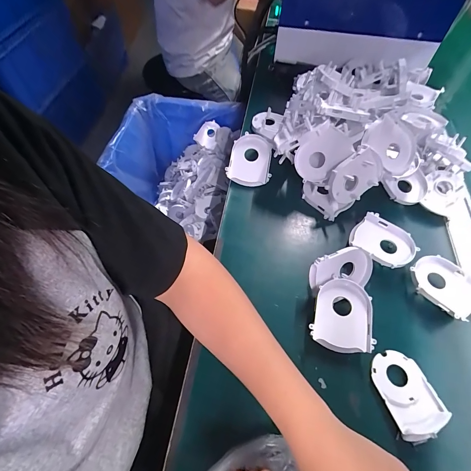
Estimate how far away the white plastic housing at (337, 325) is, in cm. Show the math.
Endpoints: (342, 277), (342, 353)
Real size ≈ 9.2 cm
Size in the image = 353 - 277 = 76 px
Focal length ≈ 280 px
Distance from the camera = focal length × real size / size in the image = 280 × 9.2 / 76 = 33.9 cm
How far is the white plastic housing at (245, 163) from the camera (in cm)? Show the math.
Endpoints: (247, 131), (247, 186)
Real size ≈ 9.1 cm
Size in the image = 186 - 131 = 55 px
Distance from the camera = focal length × real size / size in the image = 280 × 9.1 / 55 = 46.3 cm
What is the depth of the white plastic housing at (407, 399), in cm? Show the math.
Endpoints: (377, 353), (435, 437)
Real size ≈ 11.3 cm
Size in the image = √((435 - 377)² + (437 - 353)²) = 102 px
Distance from the camera = focal length × real size / size in the image = 280 × 11.3 / 102 = 31.0 cm
